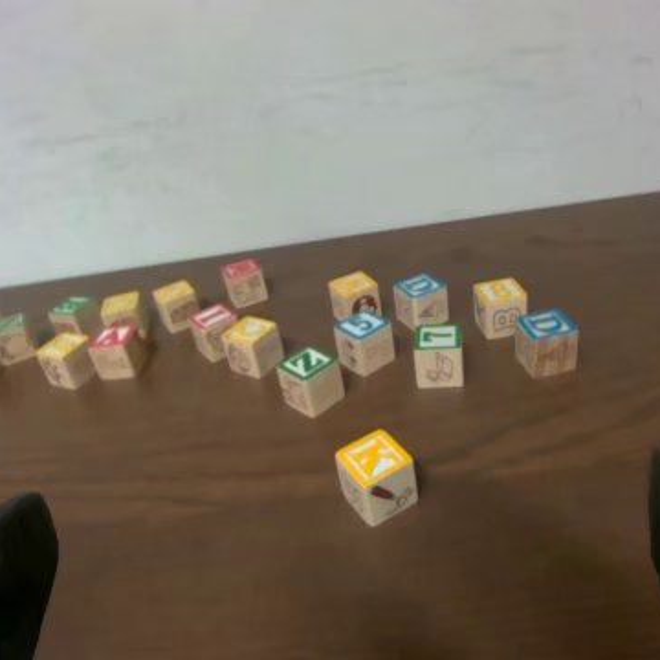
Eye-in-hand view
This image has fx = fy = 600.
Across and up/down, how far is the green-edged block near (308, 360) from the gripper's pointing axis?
left by 0.023 m, down by 0.106 m

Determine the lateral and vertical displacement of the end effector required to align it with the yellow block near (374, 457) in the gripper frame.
right by 0.015 m, down by 0.114 m

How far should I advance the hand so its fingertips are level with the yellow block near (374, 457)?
roughly 0.176 m

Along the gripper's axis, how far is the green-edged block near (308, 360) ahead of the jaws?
roughly 0.267 m

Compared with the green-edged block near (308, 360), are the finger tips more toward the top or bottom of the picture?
bottom

